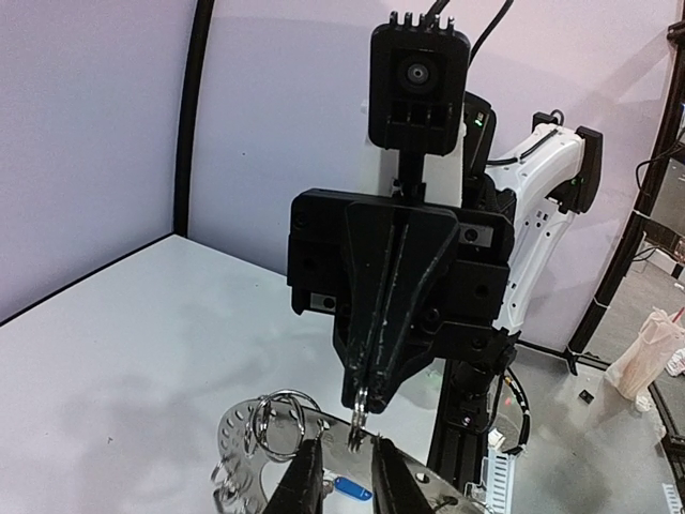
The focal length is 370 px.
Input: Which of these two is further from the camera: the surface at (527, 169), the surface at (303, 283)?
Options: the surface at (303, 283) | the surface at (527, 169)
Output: the surface at (527, 169)
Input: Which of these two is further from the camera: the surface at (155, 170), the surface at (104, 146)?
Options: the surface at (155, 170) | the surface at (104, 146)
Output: the surface at (155, 170)
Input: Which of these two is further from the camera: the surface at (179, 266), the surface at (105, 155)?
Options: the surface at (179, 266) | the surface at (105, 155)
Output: the surface at (179, 266)
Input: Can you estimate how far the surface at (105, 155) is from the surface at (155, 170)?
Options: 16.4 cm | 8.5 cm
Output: 16.4 cm
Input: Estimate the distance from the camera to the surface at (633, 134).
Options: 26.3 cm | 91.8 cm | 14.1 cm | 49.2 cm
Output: 49.2 cm
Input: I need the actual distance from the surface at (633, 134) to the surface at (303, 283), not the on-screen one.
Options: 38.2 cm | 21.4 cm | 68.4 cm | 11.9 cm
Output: 68.4 cm
